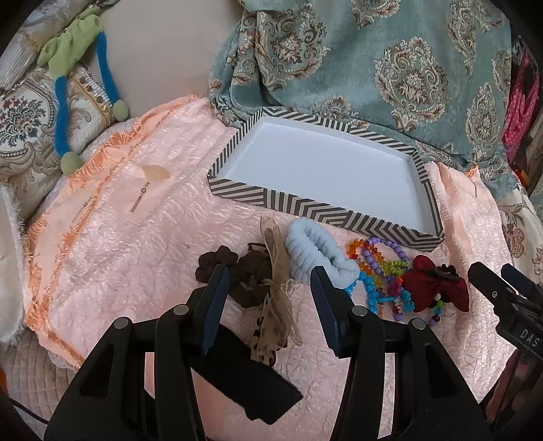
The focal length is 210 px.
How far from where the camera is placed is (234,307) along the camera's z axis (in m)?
0.189

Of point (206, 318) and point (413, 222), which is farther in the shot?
point (413, 222)

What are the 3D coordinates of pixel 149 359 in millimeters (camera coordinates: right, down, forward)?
(-120, 138, 151)

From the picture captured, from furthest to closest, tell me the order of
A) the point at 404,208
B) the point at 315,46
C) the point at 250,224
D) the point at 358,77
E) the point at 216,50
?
the point at 216,50 → the point at 358,77 → the point at 315,46 → the point at 404,208 → the point at 250,224

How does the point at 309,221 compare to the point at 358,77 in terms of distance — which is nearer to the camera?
the point at 309,221

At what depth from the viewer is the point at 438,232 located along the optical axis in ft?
0.722

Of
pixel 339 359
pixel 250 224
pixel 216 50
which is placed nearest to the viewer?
pixel 339 359

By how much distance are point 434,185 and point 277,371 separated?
1.247ft

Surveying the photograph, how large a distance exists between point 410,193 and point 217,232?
1.035 ft

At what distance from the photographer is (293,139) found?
366 mm

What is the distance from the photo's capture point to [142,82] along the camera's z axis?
450mm

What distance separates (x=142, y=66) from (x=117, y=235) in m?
0.547

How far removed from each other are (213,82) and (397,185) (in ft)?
1.399

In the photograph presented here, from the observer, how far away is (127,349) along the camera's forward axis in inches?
2.01

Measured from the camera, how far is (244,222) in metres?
0.254

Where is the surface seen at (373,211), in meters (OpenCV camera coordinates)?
(0.150, -0.015, 0.274)

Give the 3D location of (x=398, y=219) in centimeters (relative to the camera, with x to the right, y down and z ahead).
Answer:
(19.0, -0.4, 26.7)

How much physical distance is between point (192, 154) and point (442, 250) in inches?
17.48

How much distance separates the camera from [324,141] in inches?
14.45

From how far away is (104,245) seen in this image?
220 millimetres

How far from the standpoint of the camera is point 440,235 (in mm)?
214

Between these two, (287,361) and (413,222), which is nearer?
(287,361)

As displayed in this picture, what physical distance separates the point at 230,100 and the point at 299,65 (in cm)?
17.6
